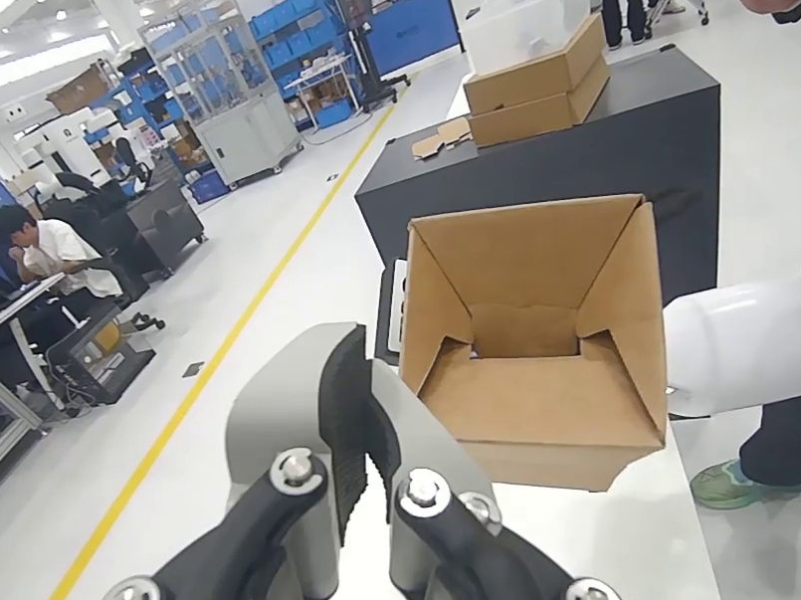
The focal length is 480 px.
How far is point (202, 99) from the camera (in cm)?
508.6
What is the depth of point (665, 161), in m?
0.877
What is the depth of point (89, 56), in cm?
619.7
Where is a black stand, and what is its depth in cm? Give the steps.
Pixel: (542, 163)
Endpoints: (373, 165), (719, 172)
Apparent size = √((719 - 373)² + (172 - 165)²) = 346 px
Actual size ≈ 74.0 cm
Distance from the camera = focal length × actual size / apparent size = 480 × 74.0 / 346 = 102.7 cm
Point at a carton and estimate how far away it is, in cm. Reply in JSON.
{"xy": [533, 333], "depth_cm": 17.3}
